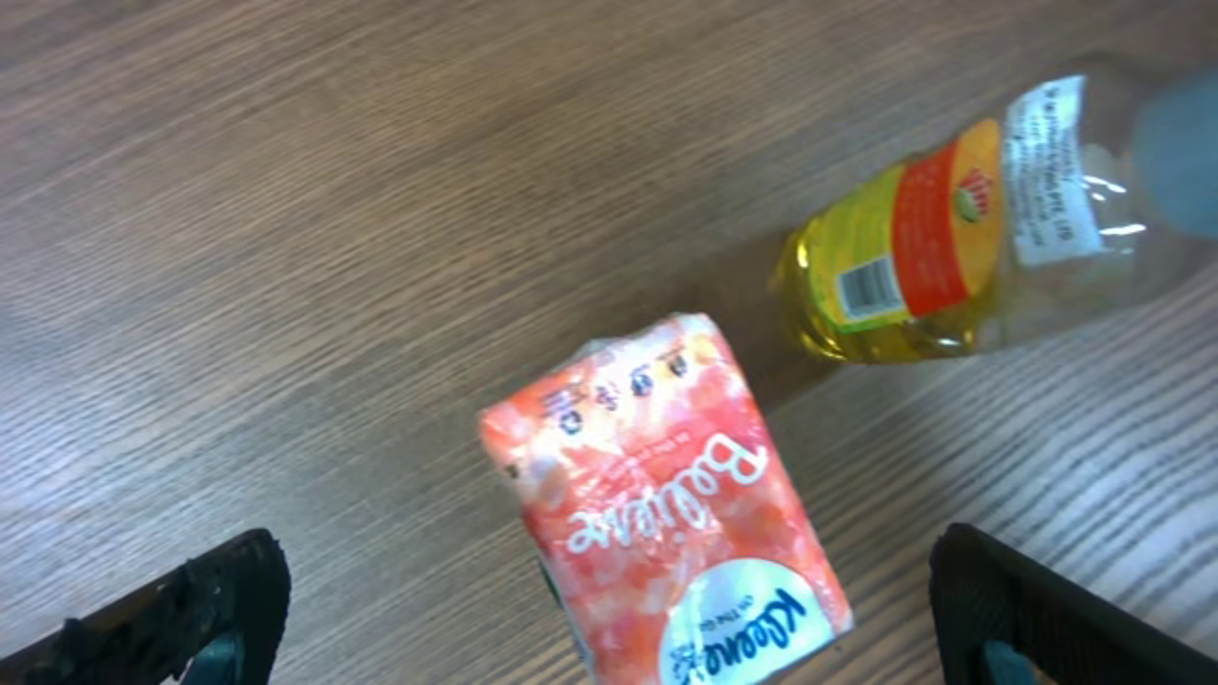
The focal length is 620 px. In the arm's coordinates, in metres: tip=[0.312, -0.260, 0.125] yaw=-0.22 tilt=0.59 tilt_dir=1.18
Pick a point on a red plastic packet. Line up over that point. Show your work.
Red plastic packet: pixel (632, 450)
Where the gripper would land: (591, 533)
Offset right in the image ~ 0.009 m
Offset up in the image ~ 0.016 m
Image right, in the arm's axes = (cos(yaw), sin(yaw)) = (cos(-0.22), sin(-0.22)) = (0.976, -0.218)
Image up, in the arm's axes = (-sin(yaw), cos(yaw)) = (0.218, 0.976)
Move = offset right * image right + offset up * image up = 0.009 * (0.976, -0.218) + 0.016 * (0.218, 0.976) = (0.012, 0.014) m
New position = tip + move = (0.312, -0.260) + (0.012, 0.014) = (0.324, -0.246) m
Length of the move = sqrt(0.012**2 + 0.014**2) = 0.018 m
Lined up before the move (within 0.02 m)? 0.018 < 0.02, so yes
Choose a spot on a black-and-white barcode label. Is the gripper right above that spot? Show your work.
Black-and-white barcode label: pixel (1051, 215)
Where the gripper would land: (591, 533)
Offset right in the image ~ 0.090 m
Offset up in the image ~ 0.063 m
Image right, in the arm's axes = (cos(yaw), sin(yaw)) = (cos(-0.22), sin(-0.22)) = (0.976, -0.218)
Image up, in the arm's axes = (-sin(yaw), cos(yaw)) = (0.218, 0.976)
Move = offset right * image right + offset up * image up = 0.090 * (0.976, -0.218) + 0.063 * (0.218, 0.976) = (0.102, 0.042) m
New position = tip + move = (0.312, -0.260) + (0.102, 0.042) = (0.414, -0.218) m
Length of the move = sqrt(0.102**2 + 0.042**2) = 0.110 m
Lined up (within 0.02 m)? 0.110 >= 0.02, so no
